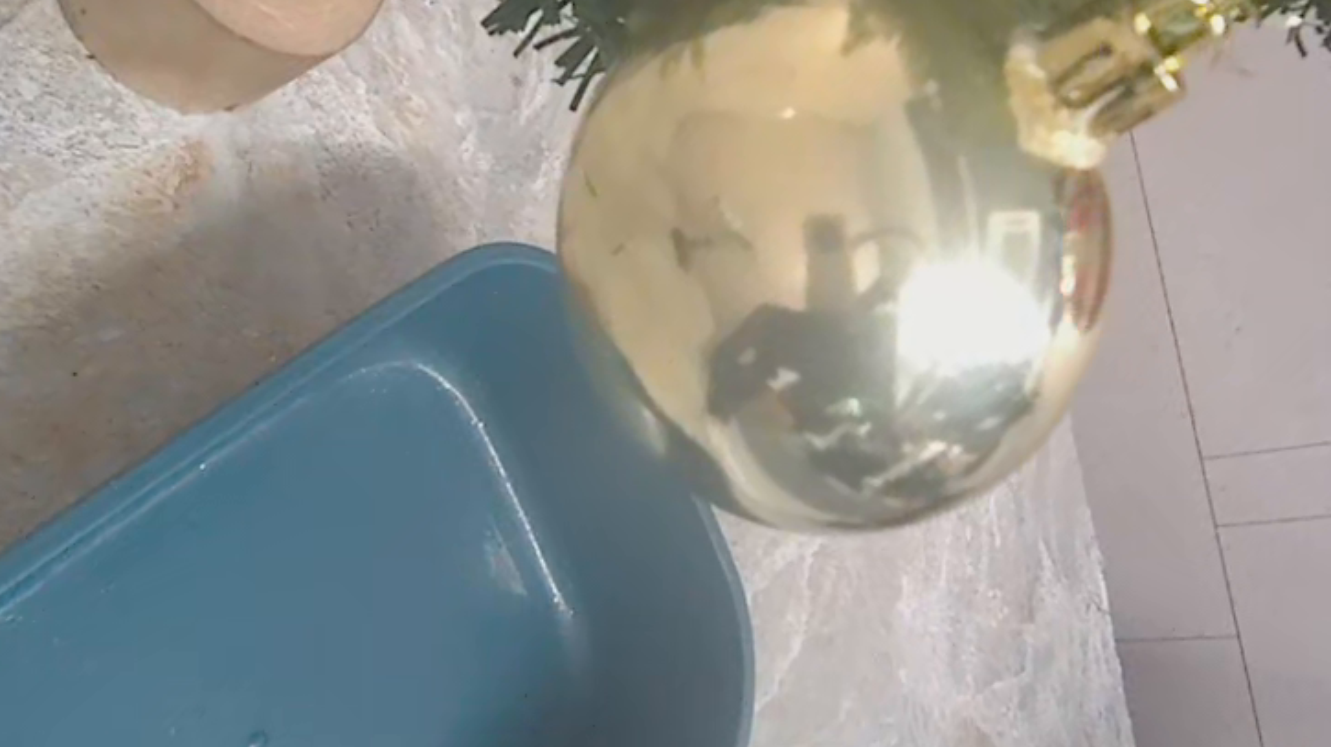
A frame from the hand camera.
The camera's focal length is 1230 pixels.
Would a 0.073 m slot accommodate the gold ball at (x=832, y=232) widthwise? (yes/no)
Yes.

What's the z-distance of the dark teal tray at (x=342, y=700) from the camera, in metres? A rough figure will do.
Roughly 0.33 m.

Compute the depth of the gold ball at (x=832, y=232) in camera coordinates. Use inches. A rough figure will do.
Roughly 4 in.

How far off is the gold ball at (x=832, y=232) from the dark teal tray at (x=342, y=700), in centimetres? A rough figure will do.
Roughly 27 cm.

